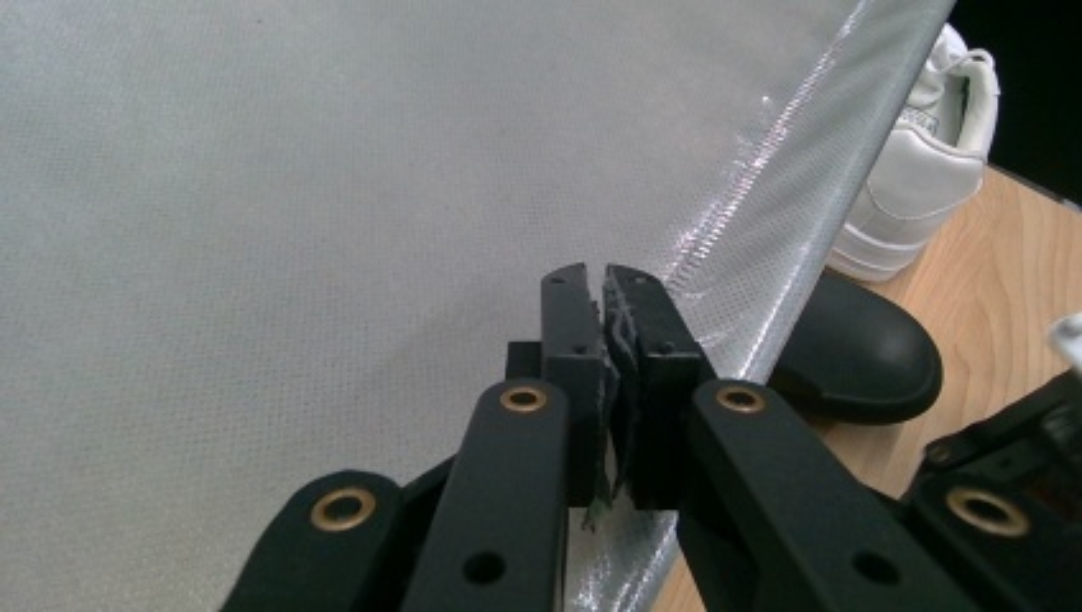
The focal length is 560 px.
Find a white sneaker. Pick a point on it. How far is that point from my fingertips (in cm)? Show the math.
Where the fingertips would meet: at (590, 315), depth: about 11.2 cm
White sneaker: at (932, 167), depth: about 29.9 cm
Ahead = object depth - fingertip depth = 29.9 - 11.2 = 18.7 cm
Right of the fingertips: about 20.3 cm
Down from the fingertips: about -7.8 cm
Straight-line distance = sqrt(ahead^2 + right^2 + down^2) = sqrt(18.7^2 + 20.3^2 + (-7.8)^2) = 28.7 cm
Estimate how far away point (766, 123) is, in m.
0.16
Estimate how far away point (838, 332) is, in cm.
29.7
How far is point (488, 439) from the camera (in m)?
0.07
